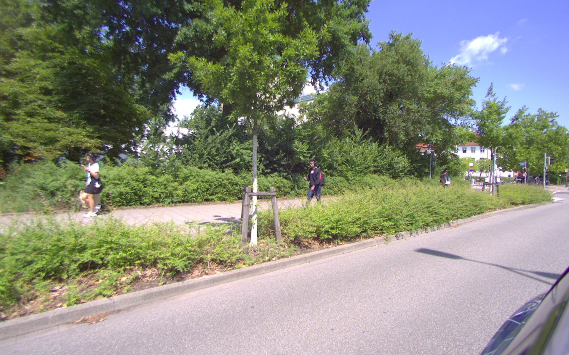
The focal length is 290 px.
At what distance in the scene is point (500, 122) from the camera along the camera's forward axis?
1327 centimetres

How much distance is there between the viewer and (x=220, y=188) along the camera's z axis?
11218mm

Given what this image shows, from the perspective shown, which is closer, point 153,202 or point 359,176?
point 153,202

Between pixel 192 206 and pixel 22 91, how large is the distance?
13.8 metres

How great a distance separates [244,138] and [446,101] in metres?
17.6

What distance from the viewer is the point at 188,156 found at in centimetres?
1182

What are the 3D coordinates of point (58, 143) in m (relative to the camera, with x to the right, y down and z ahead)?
(-11.21, -1.51, 14.86)

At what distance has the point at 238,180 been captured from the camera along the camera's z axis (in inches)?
456

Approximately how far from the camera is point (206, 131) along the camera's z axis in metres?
14.1

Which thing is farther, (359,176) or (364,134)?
(364,134)

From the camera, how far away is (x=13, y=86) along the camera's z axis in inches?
601

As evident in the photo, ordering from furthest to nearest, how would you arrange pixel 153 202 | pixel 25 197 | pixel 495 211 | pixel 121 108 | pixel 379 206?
pixel 121 108, pixel 495 211, pixel 153 202, pixel 25 197, pixel 379 206

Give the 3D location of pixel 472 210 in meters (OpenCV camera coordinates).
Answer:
(6.54, 1.19, 10.02)

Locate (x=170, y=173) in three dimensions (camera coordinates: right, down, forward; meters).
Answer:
(-4.04, -0.02, 10.78)

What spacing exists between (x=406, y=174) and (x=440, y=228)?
16.3m

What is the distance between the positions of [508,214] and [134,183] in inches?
552

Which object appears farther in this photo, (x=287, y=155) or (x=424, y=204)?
(x=287, y=155)

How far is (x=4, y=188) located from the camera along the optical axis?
924cm

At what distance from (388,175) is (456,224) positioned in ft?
36.6

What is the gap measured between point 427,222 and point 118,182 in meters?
9.21

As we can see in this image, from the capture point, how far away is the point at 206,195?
1086 centimetres

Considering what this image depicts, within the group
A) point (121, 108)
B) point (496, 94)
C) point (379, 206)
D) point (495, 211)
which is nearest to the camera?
point (379, 206)

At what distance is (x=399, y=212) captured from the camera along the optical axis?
7.53 m
